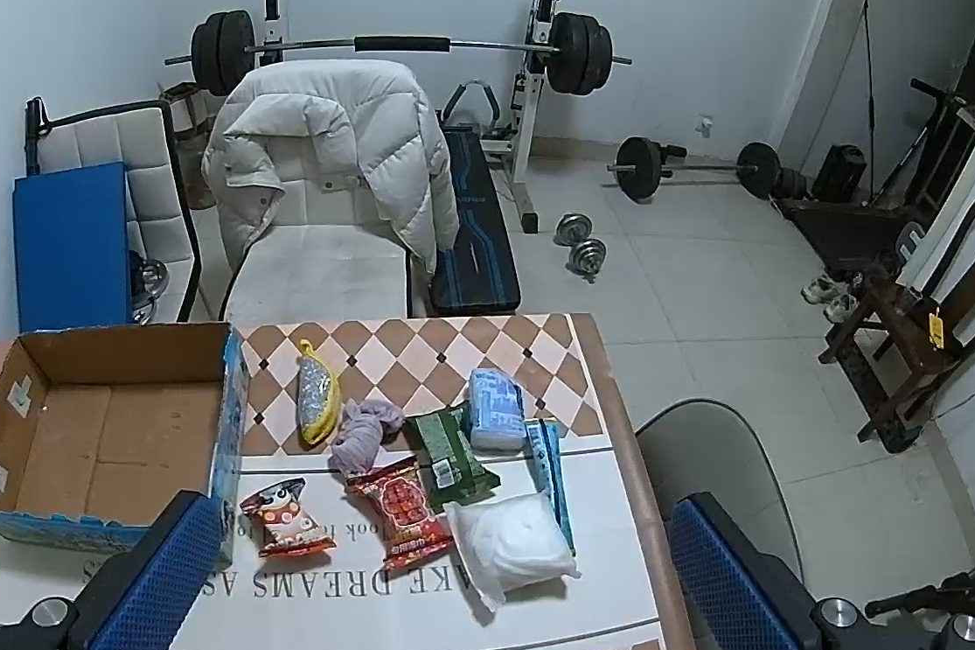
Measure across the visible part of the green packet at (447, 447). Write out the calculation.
Actual span ≈ 11.4 cm
Edge pixels: (434, 411), (468, 502)
Span in the image = √((468 - 434)² + (502 - 411)²) = 97 px
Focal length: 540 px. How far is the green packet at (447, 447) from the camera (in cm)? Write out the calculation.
Depth = focal length · actual span / span in the image = 540 · 11.4 / 97 = 63.5 cm
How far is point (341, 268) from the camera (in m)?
1.276
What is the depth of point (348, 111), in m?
1.159
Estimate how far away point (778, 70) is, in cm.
219.4
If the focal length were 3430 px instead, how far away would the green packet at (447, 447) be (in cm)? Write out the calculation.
Depth = focal length · actual span / span in the image = 3430 · 11.4 / 97 = 403.1 cm
